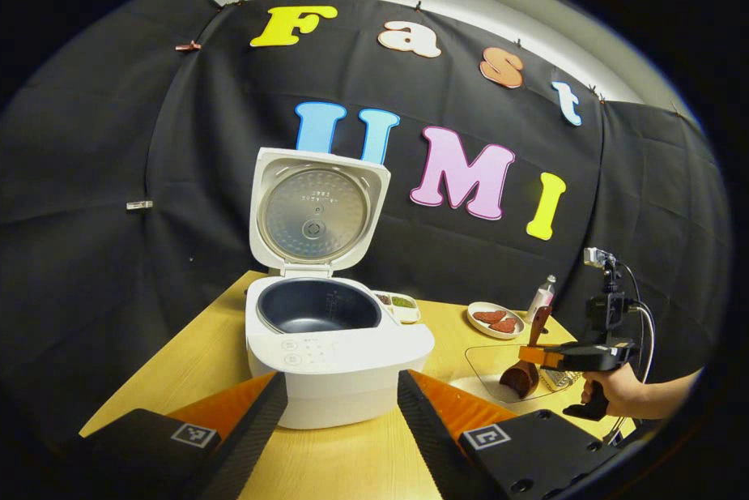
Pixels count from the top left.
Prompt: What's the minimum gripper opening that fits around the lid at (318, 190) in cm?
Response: 22.9 centimetres

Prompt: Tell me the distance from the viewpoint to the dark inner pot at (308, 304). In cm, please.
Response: 51.3 centimetres

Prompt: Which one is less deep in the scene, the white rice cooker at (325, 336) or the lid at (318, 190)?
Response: the white rice cooker

